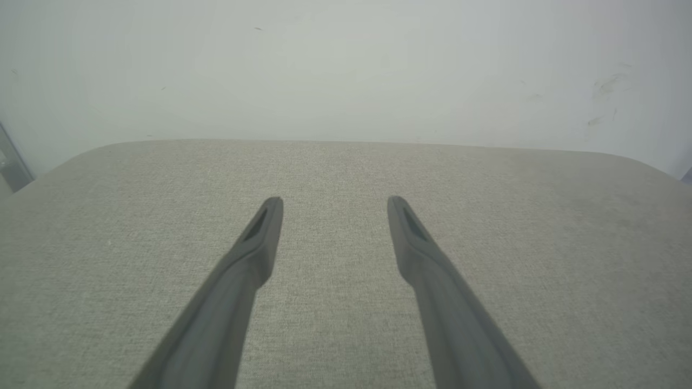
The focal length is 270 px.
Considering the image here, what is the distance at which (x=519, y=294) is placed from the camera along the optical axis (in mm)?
220

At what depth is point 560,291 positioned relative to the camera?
22.4 cm

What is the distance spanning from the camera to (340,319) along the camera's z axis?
0.632 feet

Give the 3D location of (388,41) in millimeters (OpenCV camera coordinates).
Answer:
(89, -292, 539)

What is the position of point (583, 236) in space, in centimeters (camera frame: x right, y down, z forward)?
(26.1, 5.8, 28.1)

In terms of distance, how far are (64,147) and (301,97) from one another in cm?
58.8

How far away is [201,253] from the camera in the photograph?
0.232 m

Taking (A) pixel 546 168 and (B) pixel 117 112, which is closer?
(A) pixel 546 168

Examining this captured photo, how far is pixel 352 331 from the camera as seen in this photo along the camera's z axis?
18.7 cm

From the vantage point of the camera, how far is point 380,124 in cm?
63.0

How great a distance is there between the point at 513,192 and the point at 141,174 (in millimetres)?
489

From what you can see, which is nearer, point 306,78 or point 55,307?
point 55,307

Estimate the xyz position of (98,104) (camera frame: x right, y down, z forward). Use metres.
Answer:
(-0.537, -0.176, 0.558)

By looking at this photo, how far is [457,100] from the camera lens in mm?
617

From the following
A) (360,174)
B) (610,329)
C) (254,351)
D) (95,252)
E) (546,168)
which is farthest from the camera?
(546,168)

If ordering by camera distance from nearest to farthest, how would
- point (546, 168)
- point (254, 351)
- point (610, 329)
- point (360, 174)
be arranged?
point (254, 351) → point (610, 329) → point (360, 174) → point (546, 168)

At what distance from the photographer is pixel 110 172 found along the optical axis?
347 millimetres

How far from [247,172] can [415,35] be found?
43.8 centimetres

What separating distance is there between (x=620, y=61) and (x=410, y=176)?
0.676m

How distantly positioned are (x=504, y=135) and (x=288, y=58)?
559 millimetres

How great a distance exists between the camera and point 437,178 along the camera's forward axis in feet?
1.191

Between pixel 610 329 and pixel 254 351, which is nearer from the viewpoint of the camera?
pixel 254 351

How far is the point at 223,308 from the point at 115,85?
700mm
